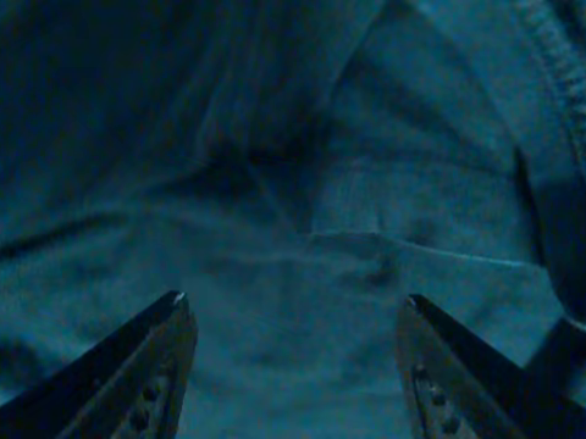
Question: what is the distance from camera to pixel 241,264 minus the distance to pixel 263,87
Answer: 26 mm

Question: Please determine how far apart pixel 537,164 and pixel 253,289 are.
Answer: 106 mm

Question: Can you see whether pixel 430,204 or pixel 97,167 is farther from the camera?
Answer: Pixel 97,167

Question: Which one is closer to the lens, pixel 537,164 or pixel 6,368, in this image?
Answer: Pixel 537,164

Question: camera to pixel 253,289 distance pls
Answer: 156 mm

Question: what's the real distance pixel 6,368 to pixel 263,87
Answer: 205 mm

